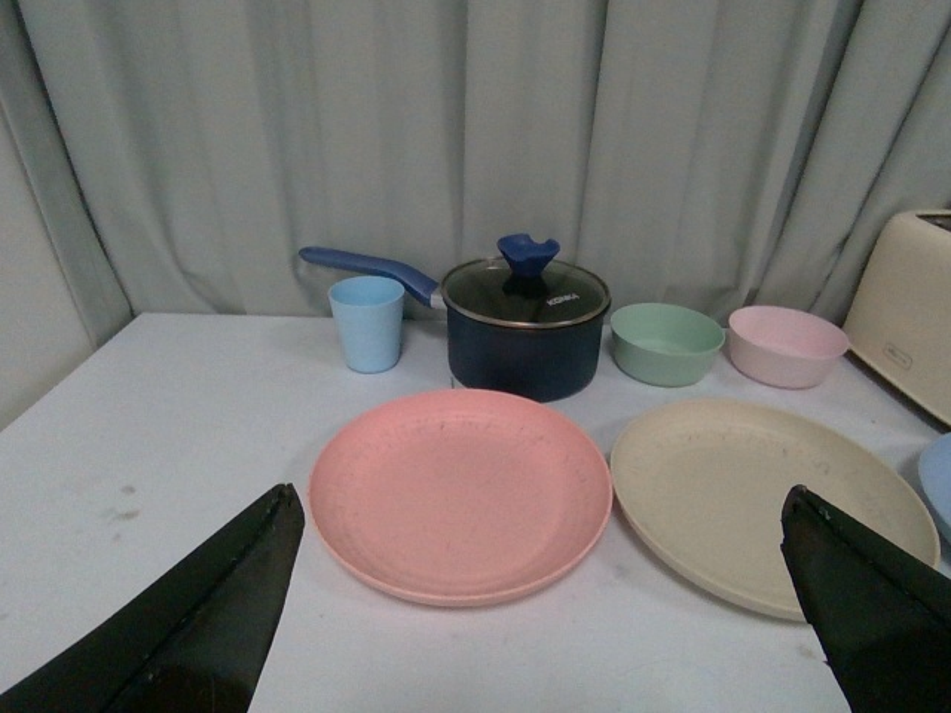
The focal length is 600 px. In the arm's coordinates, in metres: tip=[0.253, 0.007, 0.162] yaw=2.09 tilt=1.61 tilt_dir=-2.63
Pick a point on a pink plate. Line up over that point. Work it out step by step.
Pink plate: pixel (459, 490)
Going straight down, the gripper lands: below the image
Error right in the image ≈ -0.010 m
Error up in the image ≈ 0.288 m
Image right, in the arm's axes = (cos(yaw), sin(yaw)) = (cos(2.09), sin(2.09)) = (-0.496, 0.868)
Image up, in the arm's axes = (-sin(yaw), cos(yaw)) = (-0.868, -0.496)
Move = error right · image right + error up · image up = -0.010 · (-0.496, 0.868) + 0.288 · (-0.868, -0.496) = (-0.245, -0.152) m
Target = tip + move = (0.253, 0.007) + (-0.245, -0.152) = (0.008, -0.145) m
Length of the move = √((-0.245)² + (-0.152)²) = 0.288 m
Already lined up (within 0.02 m)? 0.288 ≥ 0.02, so no
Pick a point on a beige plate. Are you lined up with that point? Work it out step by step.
Beige plate: pixel (764, 499)
Going straight down, the gripper lands: below the image
Error right in the image ≈ 0.229 m
Error up in the image ≈ 0.278 m
Image right, in the arm's axes = (cos(yaw), sin(yaw)) = (cos(2.09), sin(2.09)) = (-0.496, 0.868)
Image up, in the arm's axes = (-sin(yaw), cos(yaw)) = (-0.868, -0.496)
Move = error right · image right + error up · image up = 0.229 · (-0.496, 0.868) + 0.278 · (-0.868, -0.496) = (-0.355, 0.061) m
Target = tip + move = (0.253, 0.007) + (-0.355, 0.061) = (-0.102, 0.068) m
Length of the move = √((-0.355)² + 0.061²) = 0.360 m
Lined up (within 0.02 m)? 0.360 ≥ 0.02, so no
